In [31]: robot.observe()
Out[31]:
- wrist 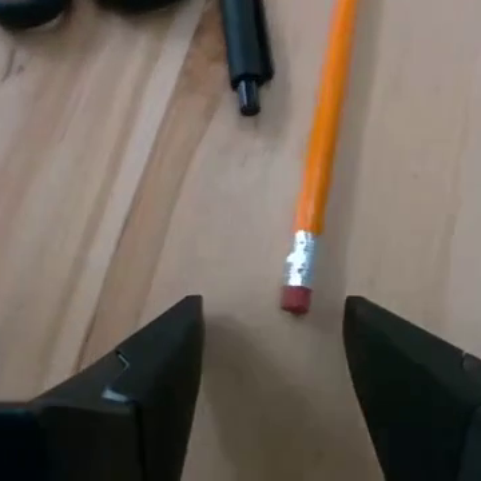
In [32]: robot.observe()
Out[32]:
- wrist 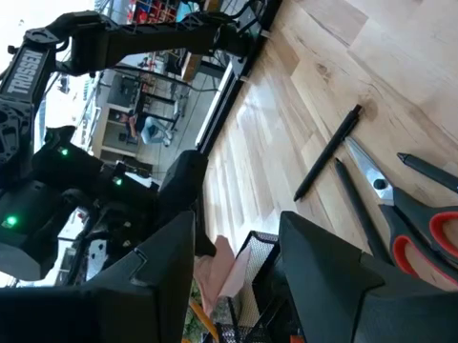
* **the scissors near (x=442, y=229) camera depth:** 22.7 cm
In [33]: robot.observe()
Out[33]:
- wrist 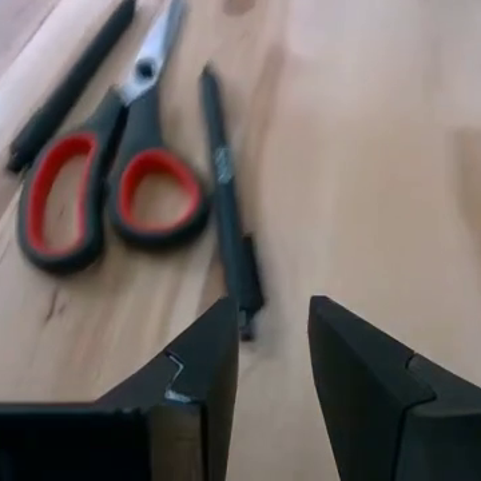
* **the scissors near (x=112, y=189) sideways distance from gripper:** left: 6.2 cm
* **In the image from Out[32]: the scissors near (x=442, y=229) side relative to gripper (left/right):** right
